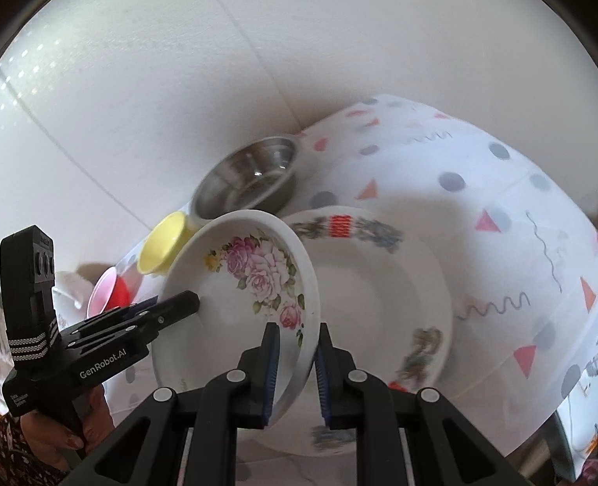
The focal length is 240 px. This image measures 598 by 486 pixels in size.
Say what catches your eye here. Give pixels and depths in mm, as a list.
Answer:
- rose-print bowl (238, 305): 162 mm
- large patterned plate (398, 290): 162 mm

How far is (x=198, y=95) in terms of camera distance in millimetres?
353

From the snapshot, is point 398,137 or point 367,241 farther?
point 398,137

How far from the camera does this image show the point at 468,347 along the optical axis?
134mm

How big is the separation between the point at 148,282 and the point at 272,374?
38.2 centimetres

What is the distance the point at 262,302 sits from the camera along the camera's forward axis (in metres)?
0.152

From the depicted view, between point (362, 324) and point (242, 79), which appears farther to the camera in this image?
point (242, 79)

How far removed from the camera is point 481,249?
0.171 meters

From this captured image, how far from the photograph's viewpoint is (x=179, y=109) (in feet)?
1.163

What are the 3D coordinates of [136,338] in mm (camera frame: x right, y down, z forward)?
(-93, 52, 106)

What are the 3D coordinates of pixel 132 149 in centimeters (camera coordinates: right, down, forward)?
(-31.7, -18.9, 35.9)

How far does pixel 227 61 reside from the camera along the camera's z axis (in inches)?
12.98

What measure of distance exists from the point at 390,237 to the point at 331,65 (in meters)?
0.418

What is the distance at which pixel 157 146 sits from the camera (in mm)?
380

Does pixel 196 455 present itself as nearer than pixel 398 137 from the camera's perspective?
Yes

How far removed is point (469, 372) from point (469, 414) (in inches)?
1.26

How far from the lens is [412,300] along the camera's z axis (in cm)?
14.9

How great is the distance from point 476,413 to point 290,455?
14.7cm
